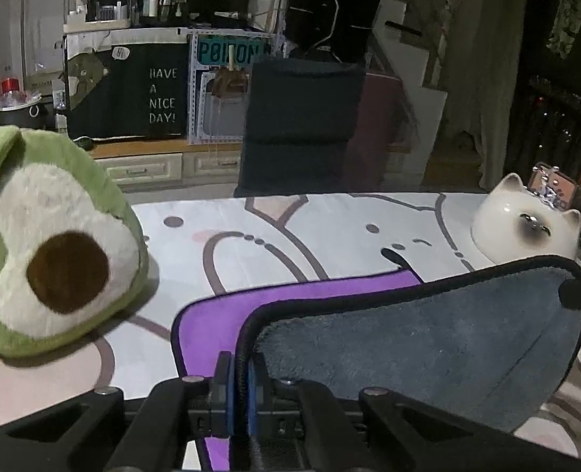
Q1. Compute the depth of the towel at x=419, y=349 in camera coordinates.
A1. 0.6 feet.

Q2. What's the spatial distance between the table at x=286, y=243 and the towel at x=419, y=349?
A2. 1.0 feet.

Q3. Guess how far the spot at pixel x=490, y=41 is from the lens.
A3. 8.2 feet.

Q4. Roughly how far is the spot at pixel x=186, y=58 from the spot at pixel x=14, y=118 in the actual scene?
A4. 3.0 feet.

